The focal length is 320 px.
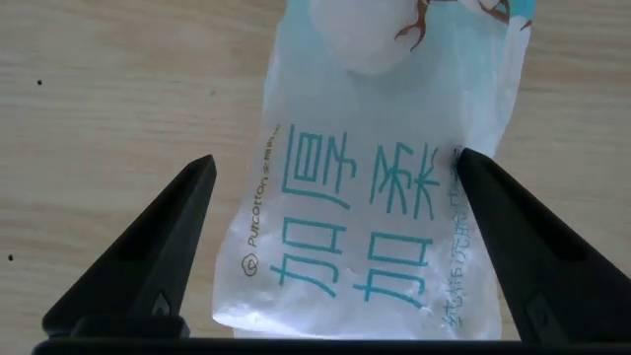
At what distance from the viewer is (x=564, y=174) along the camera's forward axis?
0.172 m

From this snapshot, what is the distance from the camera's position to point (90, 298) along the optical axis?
0.067m

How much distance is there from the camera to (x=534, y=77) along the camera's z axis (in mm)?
176

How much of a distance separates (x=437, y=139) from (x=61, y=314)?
11.4 cm

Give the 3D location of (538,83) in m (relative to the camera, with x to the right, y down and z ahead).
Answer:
(0.121, -0.052, 0.176)

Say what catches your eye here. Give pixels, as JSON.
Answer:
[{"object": "tissue pack", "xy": [380, 213]}]

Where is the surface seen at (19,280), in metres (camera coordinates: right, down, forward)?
(-0.174, 0.059, 0.188)

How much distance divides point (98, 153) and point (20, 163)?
50 millimetres

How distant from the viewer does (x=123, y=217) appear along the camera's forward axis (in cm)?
18.6

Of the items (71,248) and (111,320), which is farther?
(71,248)

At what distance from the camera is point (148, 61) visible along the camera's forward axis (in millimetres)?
191

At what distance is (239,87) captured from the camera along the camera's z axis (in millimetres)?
186

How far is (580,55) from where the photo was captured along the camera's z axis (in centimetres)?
17.5

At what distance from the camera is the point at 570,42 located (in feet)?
0.575

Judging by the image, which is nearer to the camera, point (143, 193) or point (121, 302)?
point (121, 302)

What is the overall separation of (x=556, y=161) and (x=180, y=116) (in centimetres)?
20.9

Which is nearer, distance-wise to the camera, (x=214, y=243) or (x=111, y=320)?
(x=111, y=320)

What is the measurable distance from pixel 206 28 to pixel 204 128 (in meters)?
0.060
